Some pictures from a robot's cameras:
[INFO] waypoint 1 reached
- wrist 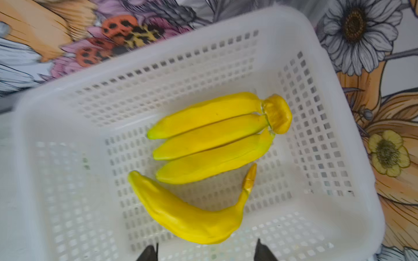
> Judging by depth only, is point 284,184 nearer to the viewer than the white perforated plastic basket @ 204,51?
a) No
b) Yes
a) No
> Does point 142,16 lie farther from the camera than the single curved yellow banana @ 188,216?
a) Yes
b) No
a) Yes
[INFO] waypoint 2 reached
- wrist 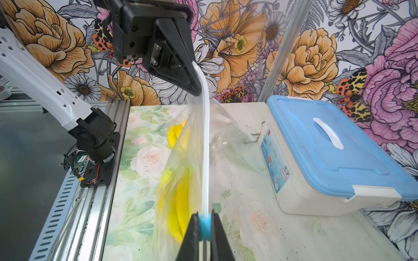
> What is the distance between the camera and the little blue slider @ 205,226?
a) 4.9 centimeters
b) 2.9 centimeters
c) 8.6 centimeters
c) 8.6 centimeters
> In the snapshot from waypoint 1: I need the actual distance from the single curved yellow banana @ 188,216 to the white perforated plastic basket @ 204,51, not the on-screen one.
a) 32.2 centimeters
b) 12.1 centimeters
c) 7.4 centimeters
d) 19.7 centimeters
d) 19.7 centimeters
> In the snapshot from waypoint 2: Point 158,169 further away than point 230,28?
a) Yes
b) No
b) No
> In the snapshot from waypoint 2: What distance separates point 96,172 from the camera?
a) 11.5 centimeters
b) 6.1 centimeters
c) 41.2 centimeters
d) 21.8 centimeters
c) 41.2 centimeters
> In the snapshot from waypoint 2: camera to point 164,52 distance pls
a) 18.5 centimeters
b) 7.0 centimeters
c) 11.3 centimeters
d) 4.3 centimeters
a) 18.5 centimeters
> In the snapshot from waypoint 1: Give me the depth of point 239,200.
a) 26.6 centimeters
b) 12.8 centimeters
a) 26.6 centimeters
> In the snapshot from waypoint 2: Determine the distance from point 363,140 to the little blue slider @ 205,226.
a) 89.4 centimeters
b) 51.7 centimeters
b) 51.7 centimeters
